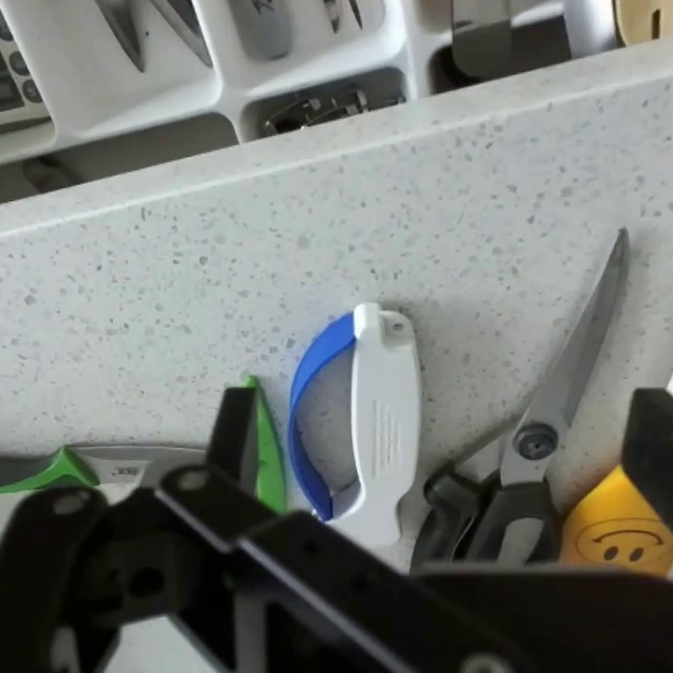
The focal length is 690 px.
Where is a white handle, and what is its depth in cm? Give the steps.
Pixel: (383, 356)
Edges: (351, 423), (419, 431)
Size in pixels = √((419 - 351)² + (431 - 423)²) = 68 px
True size ≈ 3.0 cm
Depth = focal length × true size / size in pixels = 690 × 3.0 / 68 = 30.4 cm
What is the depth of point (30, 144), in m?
0.376
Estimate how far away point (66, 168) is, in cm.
38.7
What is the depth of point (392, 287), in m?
0.279
